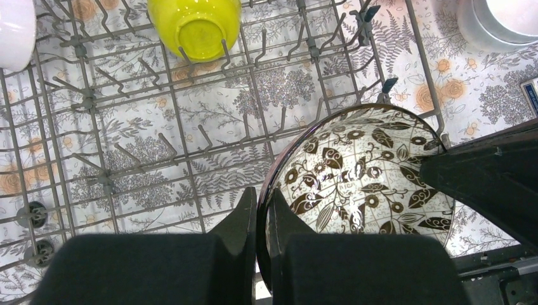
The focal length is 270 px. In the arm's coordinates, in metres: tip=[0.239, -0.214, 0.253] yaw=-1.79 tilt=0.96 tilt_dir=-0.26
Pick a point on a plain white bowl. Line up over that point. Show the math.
Plain white bowl: pixel (479, 37)
Going straight down, the gripper lands at: (259, 183)
Gap right in the picture ~ 0.293 m
Gap up in the picture ~ 0.195 m
Picture right, in the arm's axes = (cos(yaw), sin(yaw)) = (cos(-1.79), sin(-1.79)) = (-0.217, -0.976)
Picture up, in the arm's axes = (-sin(yaw), cos(yaw)) = (0.976, -0.217)
Move = gap right * picture right + gap up * picture up = 0.293 * (-0.217, -0.976) + 0.195 * (0.976, -0.217) = (0.127, -0.328) m
New position = tip + move = (0.239, -0.214) + (0.127, -0.328) = (0.366, -0.542) m
Distance to move = sqrt(0.127**2 + (-0.328)**2) = 0.352 m
Lined up before moving (within 0.02 m)? 0.352 >= 0.02, so no
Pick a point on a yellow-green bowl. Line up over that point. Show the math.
Yellow-green bowl: pixel (193, 22)
Going straight down, the gripper lands at: (259, 183)
Gap right in the picture ~ -0.075 m
Gap up in the picture ~ 0.176 m
Picture right, in the arm's axes = (cos(yaw), sin(yaw)) = (cos(-1.79), sin(-1.79)) = (-0.217, -0.976)
Picture up, in the arm's axes = (-sin(yaw), cos(yaw)) = (0.976, -0.217)
Move = gap right * picture right + gap up * picture up = -0.075 * (-0.217, -0.976) + 0.176 * (0.976, -0.217) = (0.188, 0.035) m
New position = tip + move = (0.239, -0.214) + (0.188, 0.035) = (0.427, -0.179) m
Distance to move = sqrt(0.188**2 + 0.035**2) = 0.191 m
Lined up before moving (within 0.02 m)? 0.191 >= 0.02, so no
